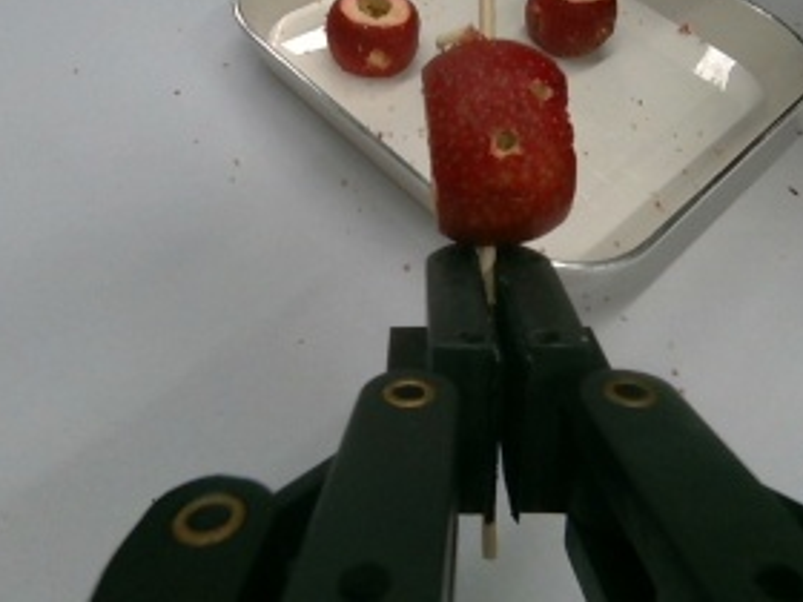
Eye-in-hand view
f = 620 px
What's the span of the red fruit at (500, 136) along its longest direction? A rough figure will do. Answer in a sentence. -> I'd say 3 centimetres.
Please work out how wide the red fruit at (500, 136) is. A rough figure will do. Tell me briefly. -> Probably around 2 centimetres.
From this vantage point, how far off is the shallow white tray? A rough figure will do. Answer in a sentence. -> The camera is 22 centimetres from the shallow white tray.
